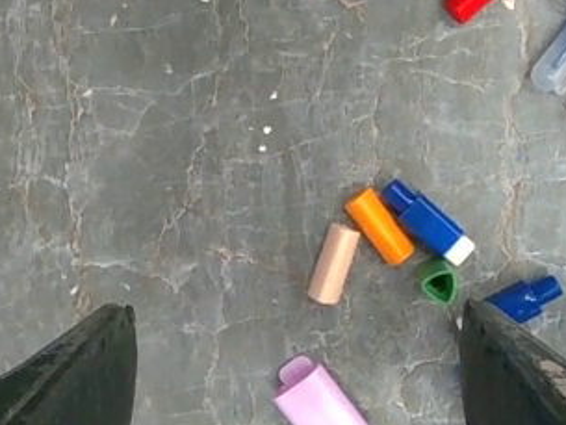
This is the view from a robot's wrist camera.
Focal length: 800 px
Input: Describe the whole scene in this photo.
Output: Several small, brightly colored pieces that look like pen caps lie scattered on a gray, cracked-looking surface. They include orange, peach, blue, green, red and pinkish-purple ones, mostly toward the right side. Two dark gripper fingers reach in from the lower corners.
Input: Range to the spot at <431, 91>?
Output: 30.8 cm
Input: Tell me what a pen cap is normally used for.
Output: Covering a pen's tip
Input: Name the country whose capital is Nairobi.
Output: Nairobi is the capital of Kenya.
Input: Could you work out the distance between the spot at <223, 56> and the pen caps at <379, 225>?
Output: 8.9 cm
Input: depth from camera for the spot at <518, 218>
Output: 31.1 cm
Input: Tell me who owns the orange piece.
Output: I can't tell who owns it from the photo.
